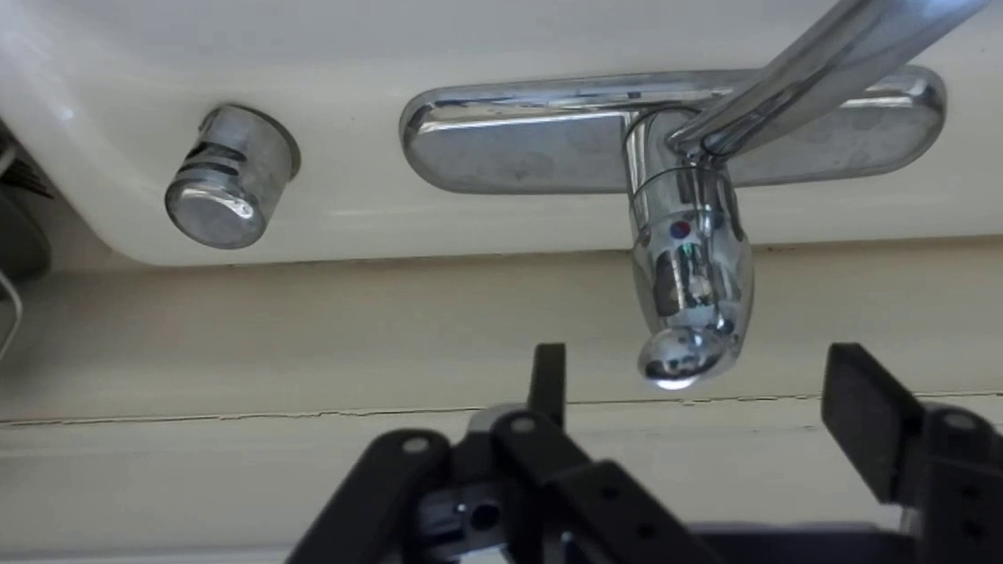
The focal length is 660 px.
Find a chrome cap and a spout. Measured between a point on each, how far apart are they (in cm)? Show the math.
Chrome cap: pixel (232, 176), depth ≈ 28.3 cm
Spout: pixel (834, 63), depth ≈ 18.7 cm
Offset across the image ≈ 22.1 cm
Depth offset = 28.3 - 18.7 = 9.6 cm
Distance = √(offset across the image² + depth offset²) = √(22.1² + 9.6²) = 24.1 cm
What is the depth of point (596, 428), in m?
0.35
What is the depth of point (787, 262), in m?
0.38
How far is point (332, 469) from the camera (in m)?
0.34
